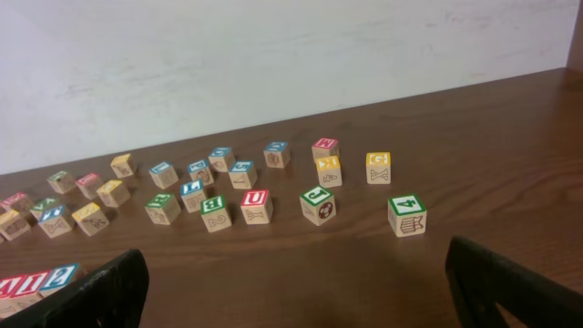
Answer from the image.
Report the depth value at the cube at [407, 212]. Measure in inches. Just the number.
Answer: 11.6
Does the cube at [407, 212] measure less than 3 inches from side to side? (yes/no)
Answer: yes
